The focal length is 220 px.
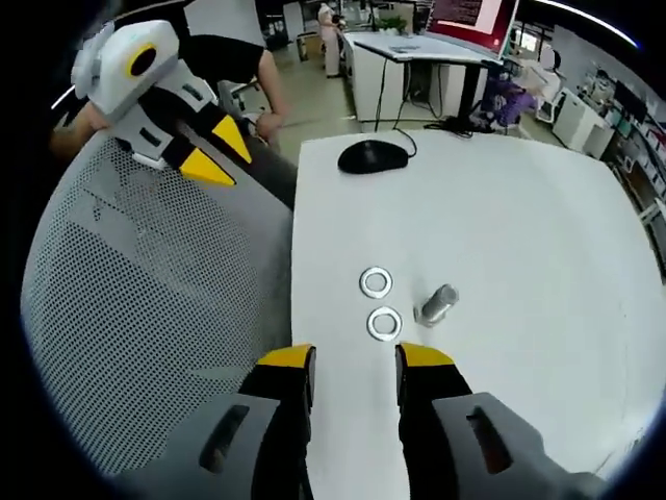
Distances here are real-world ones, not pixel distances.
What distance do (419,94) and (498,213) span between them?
2092 millimetres

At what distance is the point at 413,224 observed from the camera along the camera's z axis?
268 millimetres

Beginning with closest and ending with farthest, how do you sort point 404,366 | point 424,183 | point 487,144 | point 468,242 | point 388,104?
point 404,366 < point 468,242 < point 424,183 < point 487,144 < point 388,104

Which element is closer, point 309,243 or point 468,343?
point 468,343

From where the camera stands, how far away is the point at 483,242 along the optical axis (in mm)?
243

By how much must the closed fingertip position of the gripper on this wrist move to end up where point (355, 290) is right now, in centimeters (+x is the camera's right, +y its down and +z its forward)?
(0.0, -1.2, 10.7)

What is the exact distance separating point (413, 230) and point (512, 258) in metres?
0.142

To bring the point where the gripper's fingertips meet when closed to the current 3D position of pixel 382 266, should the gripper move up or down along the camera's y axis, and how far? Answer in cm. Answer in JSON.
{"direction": "up", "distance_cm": 3.7}

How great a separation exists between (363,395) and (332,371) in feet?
0.131

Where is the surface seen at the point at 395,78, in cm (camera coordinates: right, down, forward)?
(38.7, -129.9, 126.4)

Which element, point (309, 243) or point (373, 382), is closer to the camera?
point (373, 382)

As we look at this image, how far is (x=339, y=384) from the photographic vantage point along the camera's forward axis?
18.8 centimetres

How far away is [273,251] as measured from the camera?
26.9 cm

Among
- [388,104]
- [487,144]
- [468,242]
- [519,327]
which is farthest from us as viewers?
[388,104]

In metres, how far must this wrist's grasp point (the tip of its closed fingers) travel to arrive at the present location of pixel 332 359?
0.094

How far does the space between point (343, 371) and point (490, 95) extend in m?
2.151

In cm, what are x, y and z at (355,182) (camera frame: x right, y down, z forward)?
(1.6, -10.0, 31.7)

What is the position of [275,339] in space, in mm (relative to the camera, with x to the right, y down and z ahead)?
(-83, 106, 238)

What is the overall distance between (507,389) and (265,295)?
30.2 centimetres

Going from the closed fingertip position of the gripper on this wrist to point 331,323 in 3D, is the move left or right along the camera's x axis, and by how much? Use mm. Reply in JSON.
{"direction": "left", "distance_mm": 25}

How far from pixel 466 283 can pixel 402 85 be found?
5.719 feet

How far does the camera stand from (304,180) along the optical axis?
0.333 meters

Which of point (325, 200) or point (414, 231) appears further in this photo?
point (325, 200)

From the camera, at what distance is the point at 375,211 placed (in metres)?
0.285

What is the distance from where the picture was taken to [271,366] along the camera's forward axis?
0.083 m

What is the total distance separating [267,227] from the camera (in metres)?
0.268

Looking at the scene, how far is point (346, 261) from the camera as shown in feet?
0.832
